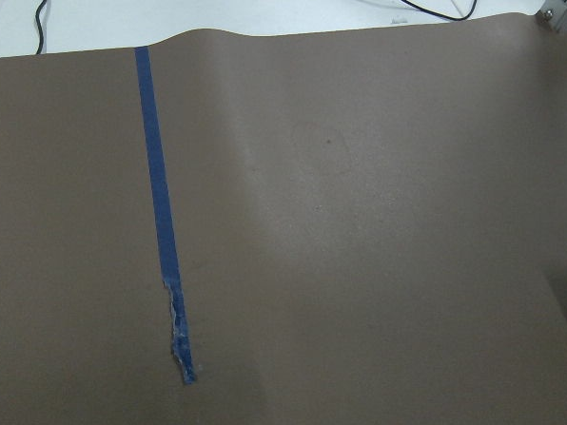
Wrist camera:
Guess how far the surface at (143, 317) is from the lens. Answer in mm. Roughly is fine.
=> The range from the camera to the surface at (143, 317) is 245 mm.
Quick one: depth of the surface at (52, 267) in mm? Roughly is fine.
=> In this image, the depth of the surface at (52, 267) is roughly 255 mm.
How far off is the surface at (323, 64) from whoever took this picture in mm? Roughly is fine.
=> From the lens, the surface at (323, 64) is about 360 mm away.
camera to the surface at (416, 98) distance pls
Answer in mm. Roughly is fine.
=> The surface at (416, 98) has a depth from the camera of 351 mm.
Distance of the surface at (13, 154) from the lens in mm? Roughly is fine.
=> Seen from the camera, the surface at (13, 154) lies at a depth of 290 mm.
If you measured straight from the surface at (13, 154) to the surface at (416, 98) with a ruler, what would you get in mm? Roughly is fine.
=> The surface at (13, 154) and the surface at (416, 98) sit about 292 mm from each other.
